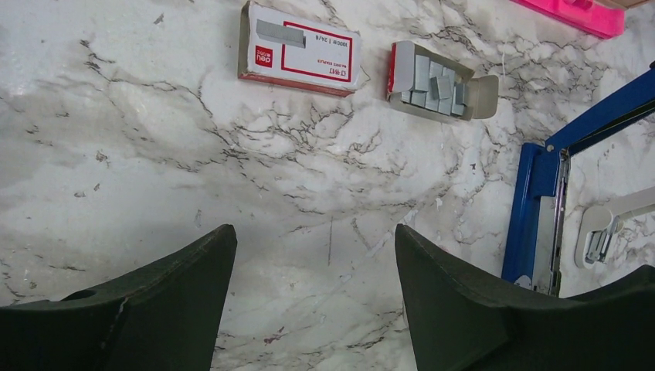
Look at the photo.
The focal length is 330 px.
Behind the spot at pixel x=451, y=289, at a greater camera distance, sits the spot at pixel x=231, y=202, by 10.8 centimeters.
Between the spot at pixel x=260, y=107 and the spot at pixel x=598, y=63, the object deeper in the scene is the spot at pixel x=598, y=63.
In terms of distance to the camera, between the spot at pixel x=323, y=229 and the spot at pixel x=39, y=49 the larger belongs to the spot at pixel x=323, y=229.
